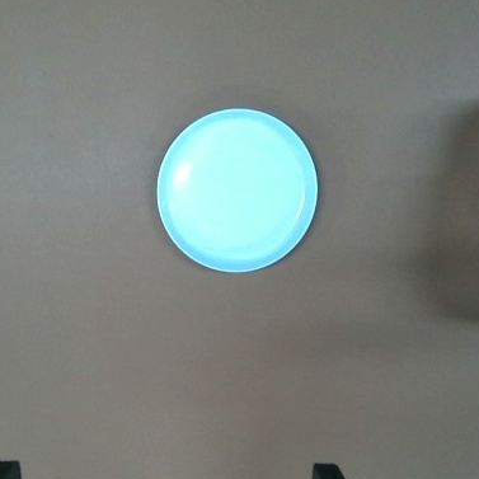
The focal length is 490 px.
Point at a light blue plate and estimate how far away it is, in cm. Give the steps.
Position in the image: (236, 186)
Opposite edges: (237, 109), (237, 271)
Span in the image = 271 - 109 = 162 px
Real span ≈ 18.5 cm
Distance = focal length * real span / span in the image = 490 * 18.5 / 162 = 56.0 cm
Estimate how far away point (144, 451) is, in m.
0.670
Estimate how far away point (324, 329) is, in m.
0.614
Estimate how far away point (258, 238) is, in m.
0.591
